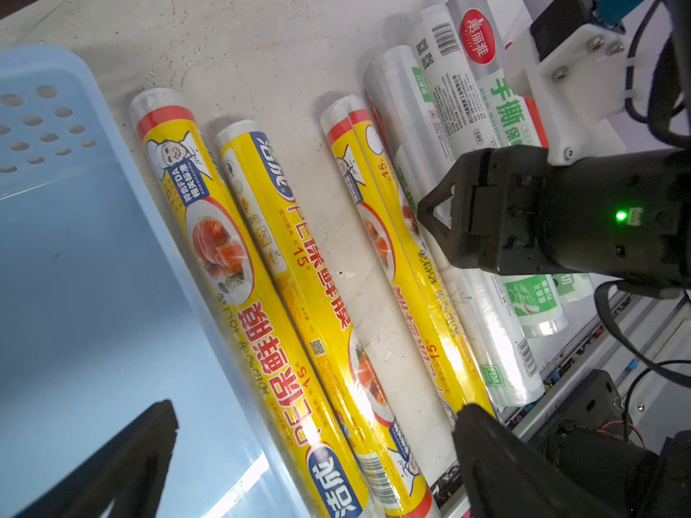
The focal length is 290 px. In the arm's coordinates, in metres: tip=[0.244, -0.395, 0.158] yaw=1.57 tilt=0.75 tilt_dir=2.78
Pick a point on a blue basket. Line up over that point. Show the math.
Blue basket: at (56, 328)
Spot straight below the gripper: (273, 373)
Gap right in the image ~ -0.135 m
Gap up in the image ~ 0.028 m
Image right, in the arm's axes = (cos(yaw), sin(yaw)) = (cos(1.57), sin(1.57)) = (0.001, 1.000)
Image up, in the arm's axes = (-sin(yaw), cos(yaw)) = (-1.000, 0.001)
Move = gap right * image right + gap up * image up = -0.135 * (0.001, 1.000) + 0.028 * (-1.000, 0.001) = (-0.028, -0.135) m
Goal = tip + move = (0.244, -0.395) + (-0.028, -0.135) = (0.216, -0.530) m
Length of the move = sqrt((-0.028)**2 + (-0.135)**2) = 0.138 m
Lined up before the move (within 0.02 m)? 0.138 >= 0.02, so no
